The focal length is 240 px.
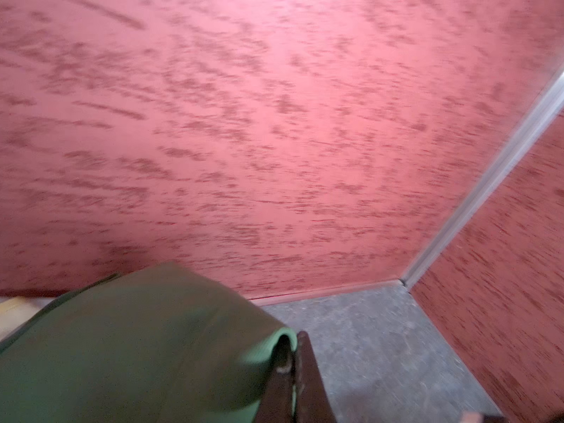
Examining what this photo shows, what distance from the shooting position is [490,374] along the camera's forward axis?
63.2 centimetres

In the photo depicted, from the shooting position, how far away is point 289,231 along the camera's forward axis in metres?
0.502

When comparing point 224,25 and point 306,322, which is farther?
point 306,322

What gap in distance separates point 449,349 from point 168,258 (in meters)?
0.761

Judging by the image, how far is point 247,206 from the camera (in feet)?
1.390

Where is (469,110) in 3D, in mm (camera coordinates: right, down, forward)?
(383, -194, 464)

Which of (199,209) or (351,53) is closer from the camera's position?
(351,53)

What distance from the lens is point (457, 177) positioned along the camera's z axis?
0.596 meters

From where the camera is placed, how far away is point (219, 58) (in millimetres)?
281

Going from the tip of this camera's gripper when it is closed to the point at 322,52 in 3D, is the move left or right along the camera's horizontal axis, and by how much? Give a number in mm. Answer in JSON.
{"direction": "right", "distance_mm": 49}

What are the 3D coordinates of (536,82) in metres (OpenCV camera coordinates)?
(0.547, -0.260, 0.480)

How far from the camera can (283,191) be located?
429 mm

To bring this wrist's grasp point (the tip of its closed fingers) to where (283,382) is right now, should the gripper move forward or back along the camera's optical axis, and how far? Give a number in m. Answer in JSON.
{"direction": "back", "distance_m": 0.026}

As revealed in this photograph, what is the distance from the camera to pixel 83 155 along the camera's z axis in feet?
0.989

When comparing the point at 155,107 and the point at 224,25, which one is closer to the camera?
the point at 224,25

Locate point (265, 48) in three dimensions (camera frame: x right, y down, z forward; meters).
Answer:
(-0.019, -0.185, 0.287)

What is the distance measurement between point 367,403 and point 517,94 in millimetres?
692

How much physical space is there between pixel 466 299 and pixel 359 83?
0.705 meters

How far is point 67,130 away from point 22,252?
199 millimetres

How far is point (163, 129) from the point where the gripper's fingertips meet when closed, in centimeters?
30.1

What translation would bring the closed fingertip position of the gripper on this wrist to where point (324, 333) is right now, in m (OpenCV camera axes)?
(0.099, 0.228, 0.483)

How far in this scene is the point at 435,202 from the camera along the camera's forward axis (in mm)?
634

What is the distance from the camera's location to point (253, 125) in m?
0.339

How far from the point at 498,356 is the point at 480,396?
4.87 inches

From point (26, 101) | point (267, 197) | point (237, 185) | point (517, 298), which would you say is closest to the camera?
point (26, 101)

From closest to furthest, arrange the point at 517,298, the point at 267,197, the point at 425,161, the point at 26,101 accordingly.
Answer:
the point at 26,101, the point at 267,197, the point at 425,161, the point at 517,298

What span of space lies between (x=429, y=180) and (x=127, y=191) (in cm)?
61.3
